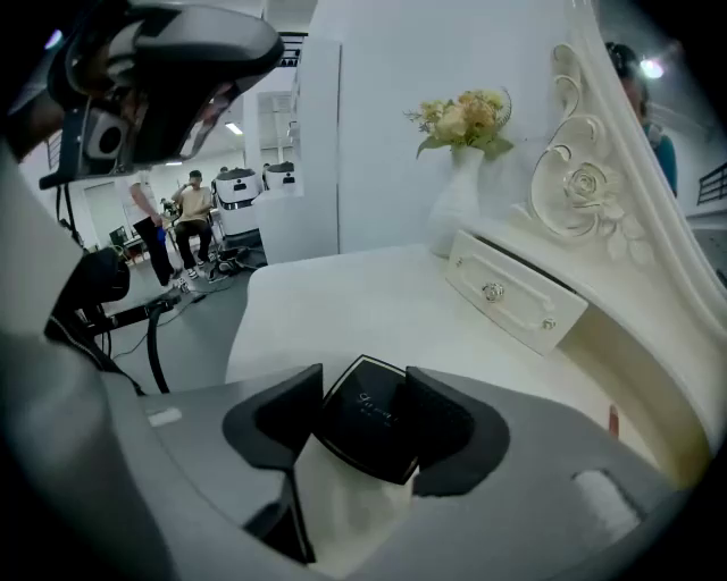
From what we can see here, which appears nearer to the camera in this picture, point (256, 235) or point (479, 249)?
point (479, 249)

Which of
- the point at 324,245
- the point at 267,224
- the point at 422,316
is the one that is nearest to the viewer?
the point at 422,316

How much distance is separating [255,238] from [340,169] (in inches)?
71.44

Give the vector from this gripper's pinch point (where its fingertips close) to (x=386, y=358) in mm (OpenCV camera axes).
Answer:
(27, 10, 35)

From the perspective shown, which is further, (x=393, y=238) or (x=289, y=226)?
(x=289, y=226)

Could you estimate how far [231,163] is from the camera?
281.6 cm

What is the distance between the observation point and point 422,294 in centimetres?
21.6

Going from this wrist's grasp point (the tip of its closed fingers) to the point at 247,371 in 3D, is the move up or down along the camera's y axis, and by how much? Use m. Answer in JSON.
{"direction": "down", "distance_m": 0.020}

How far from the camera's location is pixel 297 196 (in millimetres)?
1095

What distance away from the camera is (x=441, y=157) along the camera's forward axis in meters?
0.357

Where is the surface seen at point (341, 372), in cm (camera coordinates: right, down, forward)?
(-1.8, 7.0, 12.9)

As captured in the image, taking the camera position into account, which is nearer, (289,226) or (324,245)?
(289,226)

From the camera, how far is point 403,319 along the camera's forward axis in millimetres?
180

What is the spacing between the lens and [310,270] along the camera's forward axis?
257mm

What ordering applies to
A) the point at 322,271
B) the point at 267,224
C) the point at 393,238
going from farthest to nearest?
1. the point at 267,224
2. the point at 393,238
3. the point at 322,271

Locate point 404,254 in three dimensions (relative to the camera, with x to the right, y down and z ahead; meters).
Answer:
(0.078, -0.058, 0.313)

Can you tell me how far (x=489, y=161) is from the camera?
253 millimetres

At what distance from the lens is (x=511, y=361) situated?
13.2 cm

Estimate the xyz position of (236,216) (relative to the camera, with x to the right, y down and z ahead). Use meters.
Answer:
(-1.763, -0.972, 1.975)

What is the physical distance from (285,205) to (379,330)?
126.2cm

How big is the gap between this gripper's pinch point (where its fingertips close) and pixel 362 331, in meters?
0.059

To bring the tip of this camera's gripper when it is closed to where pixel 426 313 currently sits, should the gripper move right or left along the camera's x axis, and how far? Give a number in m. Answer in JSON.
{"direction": "right", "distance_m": 0.079}

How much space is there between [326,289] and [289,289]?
5.1 cm

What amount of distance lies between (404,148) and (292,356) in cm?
63.3

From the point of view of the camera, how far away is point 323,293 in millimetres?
212

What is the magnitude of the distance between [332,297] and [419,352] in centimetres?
11.7

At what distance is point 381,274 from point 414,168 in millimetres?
420
